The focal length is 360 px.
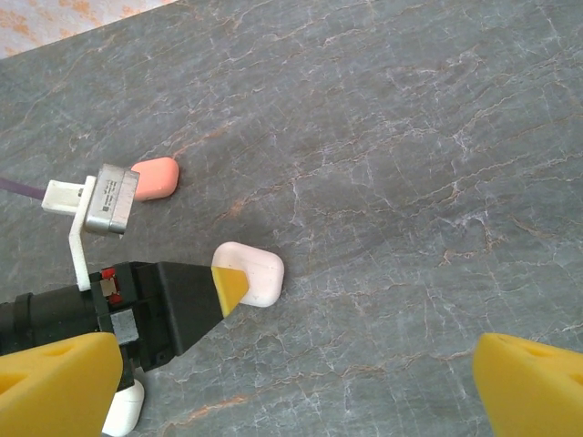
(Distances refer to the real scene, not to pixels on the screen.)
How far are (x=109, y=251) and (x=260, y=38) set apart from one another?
0.988 feet

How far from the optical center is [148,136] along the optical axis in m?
0.432

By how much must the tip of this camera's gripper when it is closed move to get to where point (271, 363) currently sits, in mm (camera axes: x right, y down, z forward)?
(-19, 82, 188)

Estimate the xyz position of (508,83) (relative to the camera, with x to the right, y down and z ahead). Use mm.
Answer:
(180, -112, 298)

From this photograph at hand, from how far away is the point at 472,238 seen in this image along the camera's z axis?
0.866 ft

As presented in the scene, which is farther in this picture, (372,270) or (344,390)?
(372,270)

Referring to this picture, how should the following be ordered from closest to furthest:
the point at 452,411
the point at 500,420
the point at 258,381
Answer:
the point at 500,420
the point at 452,411
the point at 258,381

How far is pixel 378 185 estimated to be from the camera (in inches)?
12.01

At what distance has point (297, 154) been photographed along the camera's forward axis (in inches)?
13.61

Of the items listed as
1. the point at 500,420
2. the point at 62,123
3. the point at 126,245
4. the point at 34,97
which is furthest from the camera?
the point at 34,97

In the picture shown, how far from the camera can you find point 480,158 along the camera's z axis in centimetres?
28.3

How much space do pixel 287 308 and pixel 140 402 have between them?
0.492 feet

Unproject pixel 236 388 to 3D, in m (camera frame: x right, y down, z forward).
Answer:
(-0.047, 0.139, 0.284)

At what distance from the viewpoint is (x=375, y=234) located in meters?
0.291

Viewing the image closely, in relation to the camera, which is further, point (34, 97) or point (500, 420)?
point (34, 97)

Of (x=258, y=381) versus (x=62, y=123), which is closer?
(x=258, y=381)

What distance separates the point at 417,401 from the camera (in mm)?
239

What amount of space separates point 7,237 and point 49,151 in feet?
0.414

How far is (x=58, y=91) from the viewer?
0.542m

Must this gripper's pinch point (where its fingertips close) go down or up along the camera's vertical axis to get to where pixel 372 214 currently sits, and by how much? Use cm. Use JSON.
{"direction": "up", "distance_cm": 3.6}

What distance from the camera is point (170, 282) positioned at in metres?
0.207

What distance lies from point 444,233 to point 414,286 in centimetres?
4.7

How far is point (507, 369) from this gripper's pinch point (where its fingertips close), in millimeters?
49

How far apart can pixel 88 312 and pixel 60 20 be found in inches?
24.78

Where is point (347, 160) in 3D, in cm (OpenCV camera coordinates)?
(4.8, -5.0, 32.4)

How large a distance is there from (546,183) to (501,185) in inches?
1.15

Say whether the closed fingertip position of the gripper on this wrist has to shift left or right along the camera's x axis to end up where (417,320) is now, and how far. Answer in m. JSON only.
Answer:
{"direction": "right", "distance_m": 0.088}
